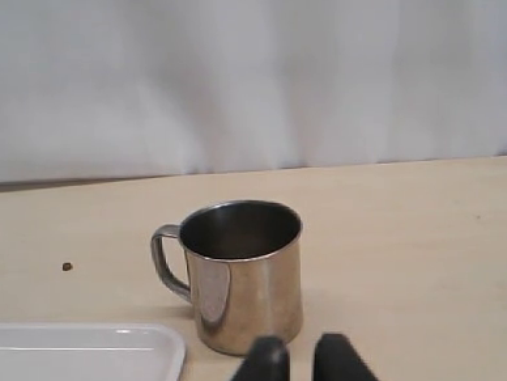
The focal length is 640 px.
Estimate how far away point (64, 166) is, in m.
0.69
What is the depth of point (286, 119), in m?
0.67
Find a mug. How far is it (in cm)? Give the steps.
Position in the image: (241, 245)
Endpoints: (226, 202), (226, 352)
Size in pixels = 352 - 202 = 150 px
Physical size ≈ 10.5 cm
Depth = focal length × physical size / size in pixels = 640 × 10.5 / 150 = 44.8 cm
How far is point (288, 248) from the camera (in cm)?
40.7
